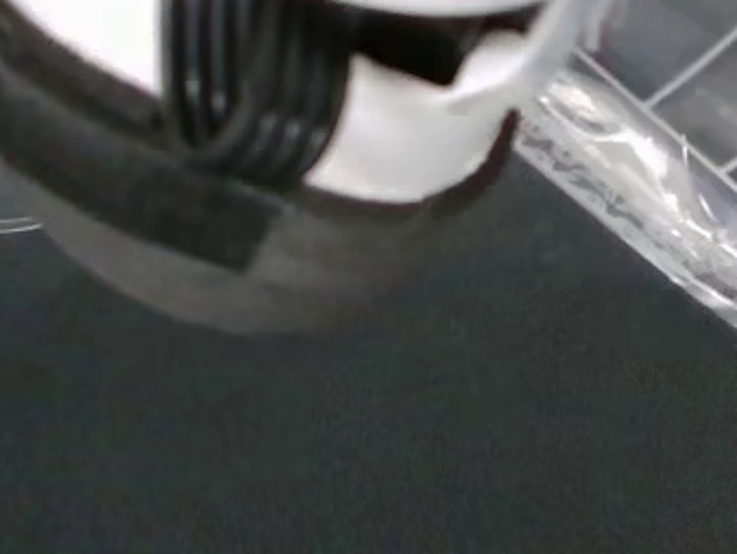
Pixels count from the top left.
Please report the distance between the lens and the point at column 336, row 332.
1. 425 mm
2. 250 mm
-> 2.
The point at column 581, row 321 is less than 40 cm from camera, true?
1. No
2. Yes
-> 2.
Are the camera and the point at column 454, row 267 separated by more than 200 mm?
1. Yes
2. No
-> 1.
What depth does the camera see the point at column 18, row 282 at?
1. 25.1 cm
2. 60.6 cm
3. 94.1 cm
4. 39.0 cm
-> 1.
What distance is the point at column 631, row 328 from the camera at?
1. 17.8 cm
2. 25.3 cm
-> 2.
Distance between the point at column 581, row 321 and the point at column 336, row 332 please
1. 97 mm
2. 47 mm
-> 2.
